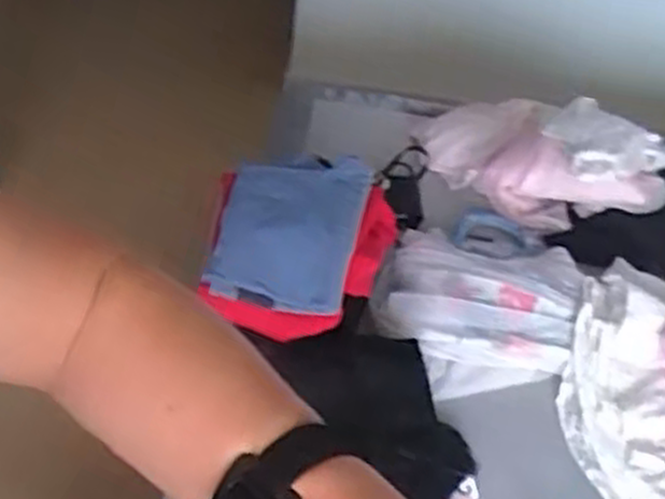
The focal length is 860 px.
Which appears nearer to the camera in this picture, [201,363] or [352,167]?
[201,363]

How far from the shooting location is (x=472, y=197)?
5.128 feet

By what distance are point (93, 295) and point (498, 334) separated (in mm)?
936

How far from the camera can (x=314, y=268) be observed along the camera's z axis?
4.045 feet

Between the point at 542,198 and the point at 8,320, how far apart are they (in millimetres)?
1206

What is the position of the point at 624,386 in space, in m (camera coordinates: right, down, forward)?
(0.405, 0.190, 1.219)

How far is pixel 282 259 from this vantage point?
1.254 metres

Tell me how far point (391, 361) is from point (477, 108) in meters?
0.706

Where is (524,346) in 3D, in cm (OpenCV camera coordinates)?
(27.4, 13.8, 124.7)

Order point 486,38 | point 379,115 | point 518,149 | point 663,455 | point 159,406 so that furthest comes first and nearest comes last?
point 486,38 → point 379,115 → point 518,149 → point 663,455 → point 159,406

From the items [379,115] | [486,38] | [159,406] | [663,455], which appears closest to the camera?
[159,406]

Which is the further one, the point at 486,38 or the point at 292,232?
the point at 486,38

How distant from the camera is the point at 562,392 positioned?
1.240 metres

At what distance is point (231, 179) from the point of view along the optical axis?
1.340 m

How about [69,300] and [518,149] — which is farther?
[518,149]

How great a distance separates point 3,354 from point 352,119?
54.83 inches

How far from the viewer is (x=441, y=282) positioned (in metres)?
1.283

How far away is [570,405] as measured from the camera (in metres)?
1.225

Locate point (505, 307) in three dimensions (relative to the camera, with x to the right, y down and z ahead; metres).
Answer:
(0.251, 0.085, 1.268)

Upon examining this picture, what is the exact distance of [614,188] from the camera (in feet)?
4.622

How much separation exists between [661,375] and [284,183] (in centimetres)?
60.2

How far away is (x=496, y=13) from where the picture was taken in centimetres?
253.0

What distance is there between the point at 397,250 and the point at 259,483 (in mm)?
1049
